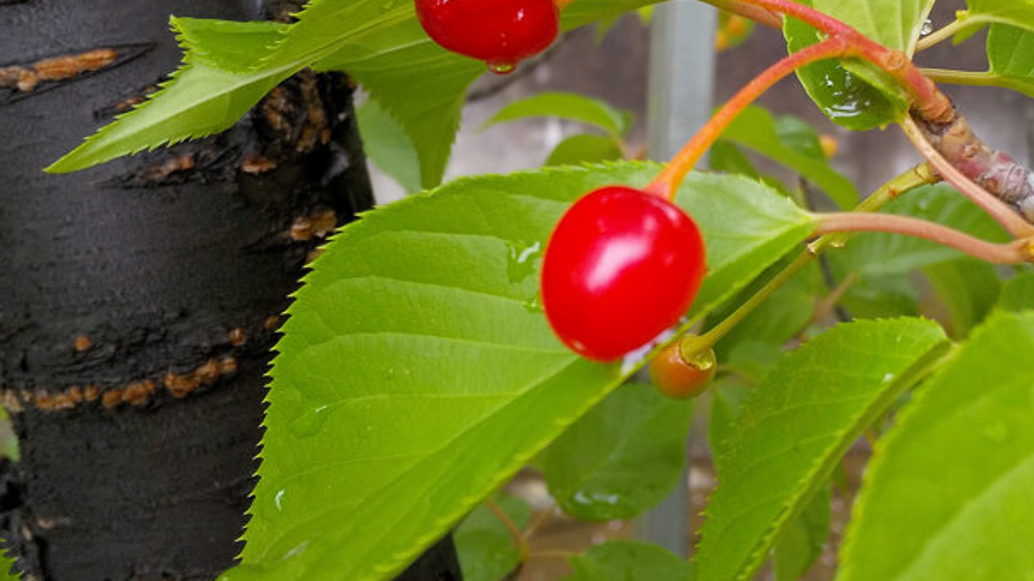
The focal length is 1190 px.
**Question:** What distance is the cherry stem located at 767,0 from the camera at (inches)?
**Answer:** About 4.9 inches from the camera.

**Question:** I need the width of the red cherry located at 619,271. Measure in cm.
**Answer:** Looks like 1.5 centimetres.

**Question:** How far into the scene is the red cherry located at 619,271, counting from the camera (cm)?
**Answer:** The camera is 10.1 centimetres from the red cherry located at 619,271.

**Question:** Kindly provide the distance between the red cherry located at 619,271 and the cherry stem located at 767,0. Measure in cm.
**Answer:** approx 3.8 centimetres

